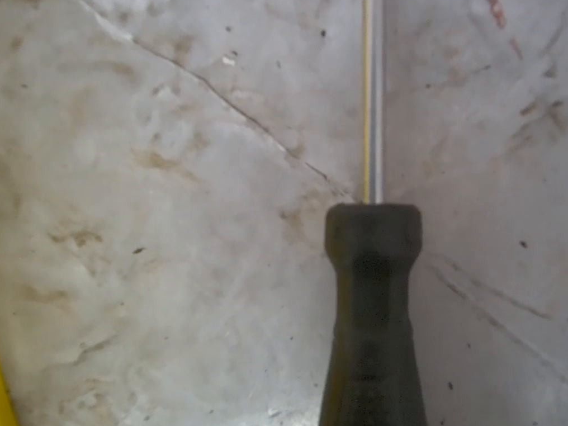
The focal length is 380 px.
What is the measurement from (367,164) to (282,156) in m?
0.021

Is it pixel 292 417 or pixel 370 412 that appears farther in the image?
pixel 292 417

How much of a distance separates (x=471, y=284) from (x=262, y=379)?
61 millimetres

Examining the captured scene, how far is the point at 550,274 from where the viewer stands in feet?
0.244

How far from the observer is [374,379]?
73 millimetres

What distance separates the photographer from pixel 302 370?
0.099 meters

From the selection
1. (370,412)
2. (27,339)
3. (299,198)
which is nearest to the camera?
(370,412)

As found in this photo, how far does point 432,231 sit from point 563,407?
0.051m

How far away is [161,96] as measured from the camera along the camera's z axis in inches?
4.21

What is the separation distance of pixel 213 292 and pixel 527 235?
0.081 metres

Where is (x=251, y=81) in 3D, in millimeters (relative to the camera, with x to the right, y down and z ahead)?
(-6, -29, 98)

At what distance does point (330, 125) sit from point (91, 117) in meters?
0.064

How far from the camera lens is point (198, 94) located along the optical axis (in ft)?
0.339

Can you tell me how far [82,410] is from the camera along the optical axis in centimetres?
12.6

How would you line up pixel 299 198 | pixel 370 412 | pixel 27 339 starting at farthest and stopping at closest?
1. pixel 27 339
2. pixel 299 198
3. pixel 370 412

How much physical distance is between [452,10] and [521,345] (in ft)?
0.241

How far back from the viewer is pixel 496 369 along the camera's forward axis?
0.080 m

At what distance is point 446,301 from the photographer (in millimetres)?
84

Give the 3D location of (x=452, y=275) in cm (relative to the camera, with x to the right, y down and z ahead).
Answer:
(4.0, 1.4, 8.3)

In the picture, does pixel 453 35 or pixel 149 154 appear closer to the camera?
pixel 453 35

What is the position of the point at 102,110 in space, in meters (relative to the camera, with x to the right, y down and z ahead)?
(-0.044, -0.024, 0.113)

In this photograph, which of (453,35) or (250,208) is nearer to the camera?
(453,35)

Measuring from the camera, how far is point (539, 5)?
2.85 inches
